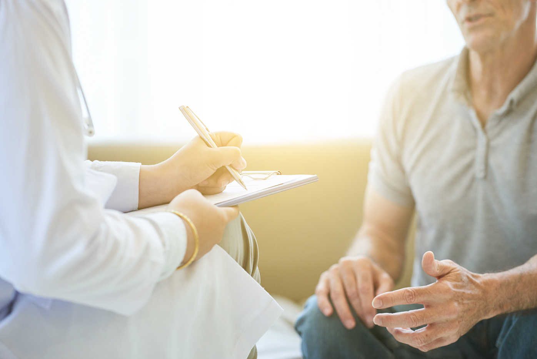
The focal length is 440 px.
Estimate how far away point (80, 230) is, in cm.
40.3
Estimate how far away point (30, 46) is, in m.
0.405
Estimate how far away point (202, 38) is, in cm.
92.6
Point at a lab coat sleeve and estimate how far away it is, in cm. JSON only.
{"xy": [123, 185], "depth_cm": 60.2}
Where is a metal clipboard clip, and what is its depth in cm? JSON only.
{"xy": [260, 175], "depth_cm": 64.5}
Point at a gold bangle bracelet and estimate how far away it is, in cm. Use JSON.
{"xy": [195, 239], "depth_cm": 48.3}
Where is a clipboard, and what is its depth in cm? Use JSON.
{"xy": [253, 192], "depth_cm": 54.3}
